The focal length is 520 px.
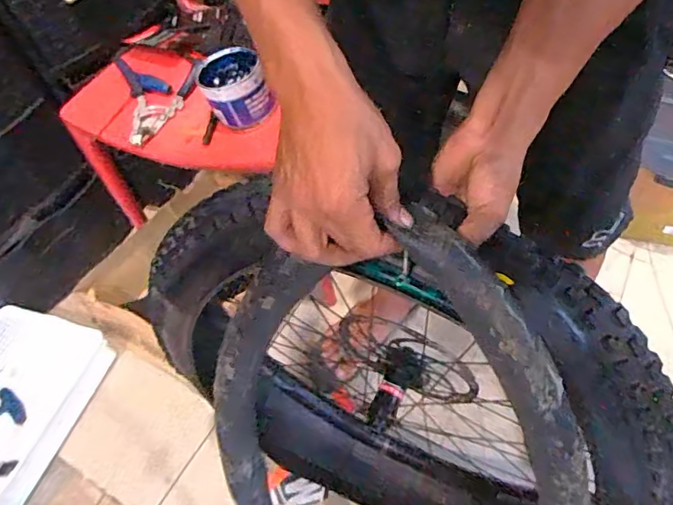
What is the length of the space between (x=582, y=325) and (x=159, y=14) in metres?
1.098

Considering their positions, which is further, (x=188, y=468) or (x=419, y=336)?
(x=188, y=468)

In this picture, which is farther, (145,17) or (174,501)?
(145,17)

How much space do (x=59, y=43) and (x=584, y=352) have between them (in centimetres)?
103.5

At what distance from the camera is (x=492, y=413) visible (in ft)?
2.118

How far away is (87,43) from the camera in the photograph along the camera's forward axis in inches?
40.95

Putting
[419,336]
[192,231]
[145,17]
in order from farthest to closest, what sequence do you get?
[145,17] → [419,336] → [192,231]

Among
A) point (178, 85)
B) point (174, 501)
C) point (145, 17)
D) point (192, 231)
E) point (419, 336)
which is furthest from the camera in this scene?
point (145, 17)

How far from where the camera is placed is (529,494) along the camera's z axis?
0.725m

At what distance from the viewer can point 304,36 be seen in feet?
1.064

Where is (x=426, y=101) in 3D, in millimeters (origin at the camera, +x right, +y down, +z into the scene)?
(100, -168, 539)

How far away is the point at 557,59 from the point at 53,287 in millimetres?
1178

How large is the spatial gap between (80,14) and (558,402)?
1.066 meters

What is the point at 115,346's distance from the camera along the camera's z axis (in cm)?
115.5

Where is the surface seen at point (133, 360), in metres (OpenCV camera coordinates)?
(-0.391, 0.199, 1.141)

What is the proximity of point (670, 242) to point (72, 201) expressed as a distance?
1.258m

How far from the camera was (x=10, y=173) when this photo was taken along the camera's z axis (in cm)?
101.3

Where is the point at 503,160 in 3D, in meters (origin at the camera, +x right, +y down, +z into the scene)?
(0.141, -0.078, 0.410)

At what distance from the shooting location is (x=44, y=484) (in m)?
1.059

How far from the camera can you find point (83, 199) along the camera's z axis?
118.1cm

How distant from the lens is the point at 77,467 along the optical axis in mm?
1066

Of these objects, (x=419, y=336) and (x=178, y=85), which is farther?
(x=178, y=85)

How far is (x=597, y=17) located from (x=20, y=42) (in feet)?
3.163
